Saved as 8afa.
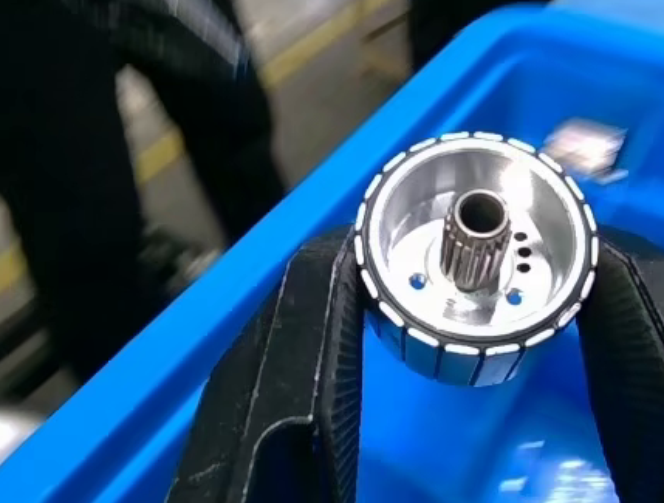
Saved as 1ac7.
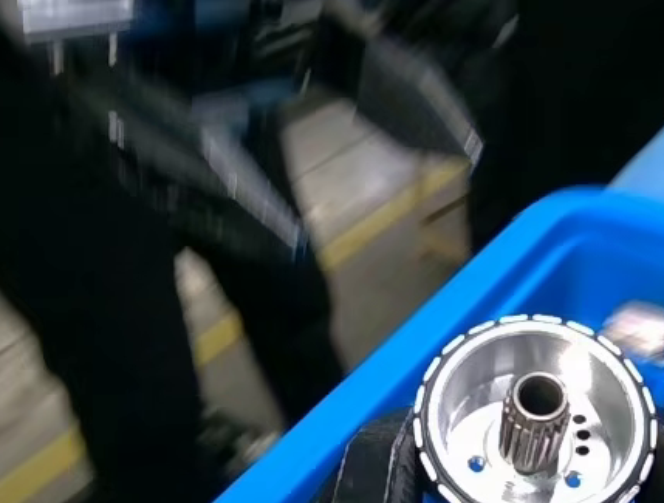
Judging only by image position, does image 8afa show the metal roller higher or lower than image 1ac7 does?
Higher
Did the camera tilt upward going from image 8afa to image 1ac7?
Yes
